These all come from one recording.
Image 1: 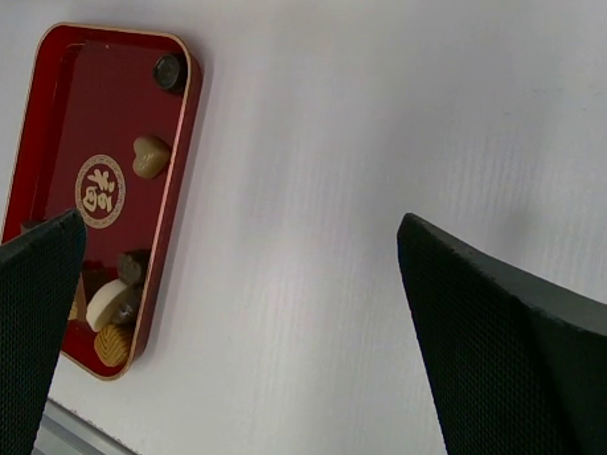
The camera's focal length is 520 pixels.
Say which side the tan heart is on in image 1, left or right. Left
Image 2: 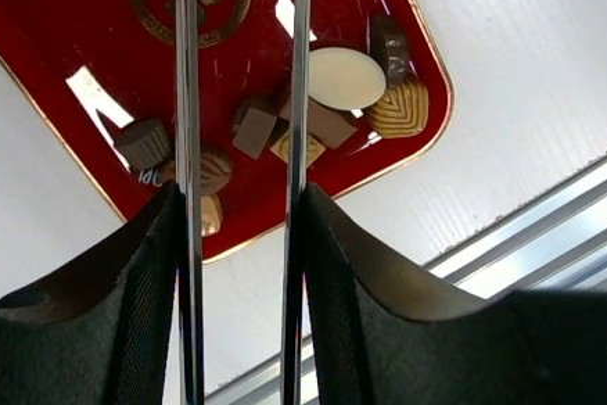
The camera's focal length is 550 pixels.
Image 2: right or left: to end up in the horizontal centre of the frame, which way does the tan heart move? Left
